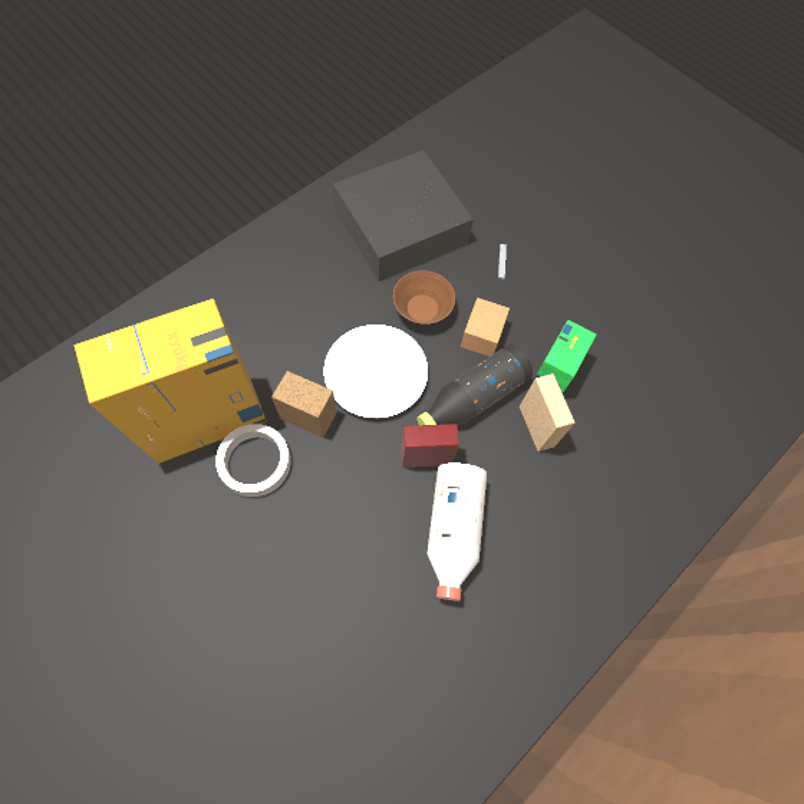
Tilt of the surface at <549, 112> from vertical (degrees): 90
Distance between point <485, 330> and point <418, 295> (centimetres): 13.6
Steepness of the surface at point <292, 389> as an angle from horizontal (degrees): 0
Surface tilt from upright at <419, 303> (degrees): 89
